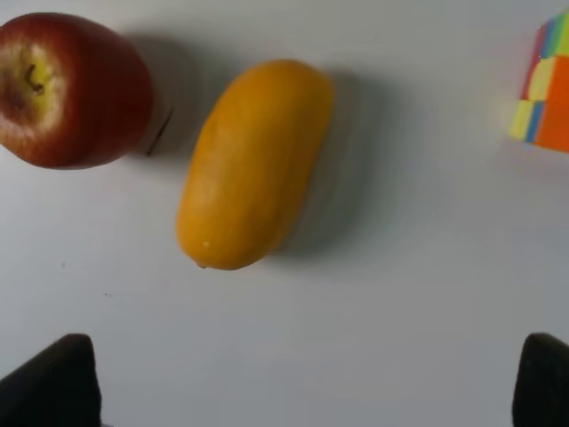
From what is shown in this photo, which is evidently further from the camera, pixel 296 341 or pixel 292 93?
pixel 296 341

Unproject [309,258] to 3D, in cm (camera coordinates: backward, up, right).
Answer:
(-31.4, -2.4, 1.6)

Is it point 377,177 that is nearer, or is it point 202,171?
point 202,171

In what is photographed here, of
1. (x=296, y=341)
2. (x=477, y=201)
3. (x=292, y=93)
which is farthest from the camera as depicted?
(x=296, y=341)

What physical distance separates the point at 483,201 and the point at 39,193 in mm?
268

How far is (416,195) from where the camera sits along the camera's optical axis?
0.29 m

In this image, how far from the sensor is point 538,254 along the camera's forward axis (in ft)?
0.94

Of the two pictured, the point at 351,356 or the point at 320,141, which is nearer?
the point at 320,141

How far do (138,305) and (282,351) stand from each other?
9.8cm

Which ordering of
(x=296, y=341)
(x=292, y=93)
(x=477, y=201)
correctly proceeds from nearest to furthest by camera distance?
(x=292, y=93), (x=477, y=201), (x=296, y=341)

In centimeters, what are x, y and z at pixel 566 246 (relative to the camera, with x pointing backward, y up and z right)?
(-28.2, -1.5, 14.8)

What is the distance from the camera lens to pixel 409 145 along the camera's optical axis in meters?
0.29

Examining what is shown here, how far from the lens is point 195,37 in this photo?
0.995 feet

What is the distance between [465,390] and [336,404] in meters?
0.08

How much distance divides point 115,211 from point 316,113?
0.15 m

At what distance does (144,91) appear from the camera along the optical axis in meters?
0.29

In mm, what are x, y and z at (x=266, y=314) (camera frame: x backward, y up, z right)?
(-328, -59, -10)

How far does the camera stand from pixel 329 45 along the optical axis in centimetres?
28.8

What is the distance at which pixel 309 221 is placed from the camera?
309mm

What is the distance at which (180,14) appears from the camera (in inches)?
11.91

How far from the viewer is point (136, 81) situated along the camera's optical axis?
281 mm

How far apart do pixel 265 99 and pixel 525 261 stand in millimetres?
162

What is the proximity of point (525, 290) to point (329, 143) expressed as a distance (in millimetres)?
132
